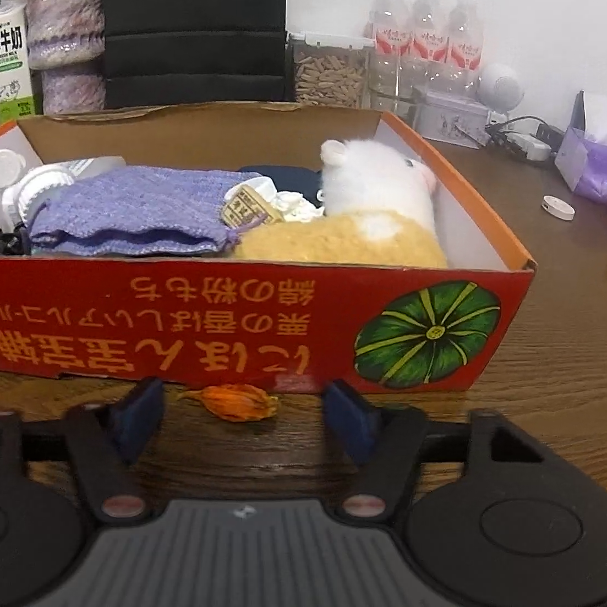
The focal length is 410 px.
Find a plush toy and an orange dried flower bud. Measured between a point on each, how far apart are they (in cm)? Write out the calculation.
Plush toy: pixel (377, 199), depth ≈ 16.9 cm
Orange dried flower bud: pixel (239, 402), depth ≈ 15.5 cm
Difference across the image ≈ 10.2 cm
Depth difference = 16.9 − 15.5 = 1.4 cm
Straight-line distance = √(difference across the image² + depth difference²) = √(10.2² + 1.4²) = 10.3 cm
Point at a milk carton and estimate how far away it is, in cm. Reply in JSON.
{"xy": [7, 62], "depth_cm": 49.9}
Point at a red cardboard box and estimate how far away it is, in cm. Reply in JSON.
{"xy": [157, 326], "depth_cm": 14.0}
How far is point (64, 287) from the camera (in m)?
0.130
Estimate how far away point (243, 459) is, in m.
0.145
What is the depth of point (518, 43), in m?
0.483
